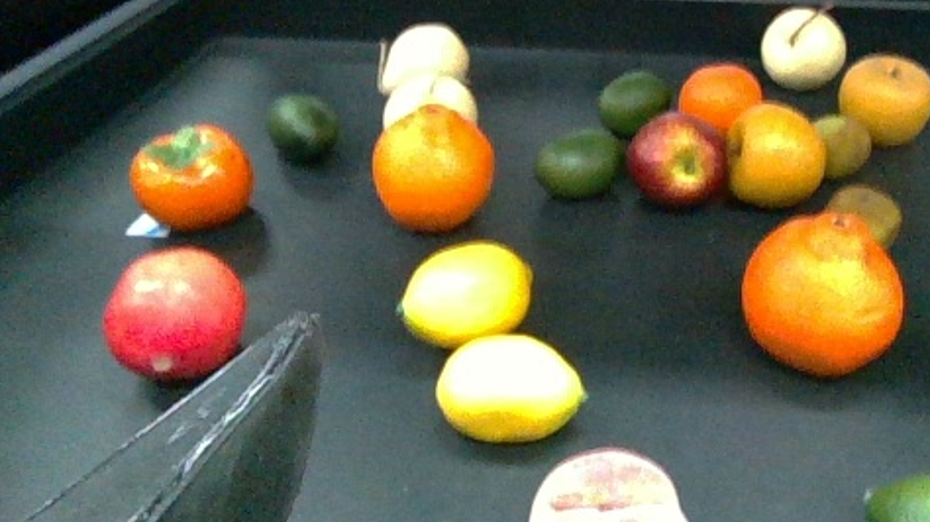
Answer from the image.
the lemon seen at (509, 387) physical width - 86 millimetres
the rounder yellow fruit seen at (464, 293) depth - 513 millimetres
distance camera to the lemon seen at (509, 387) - 447 millimetres
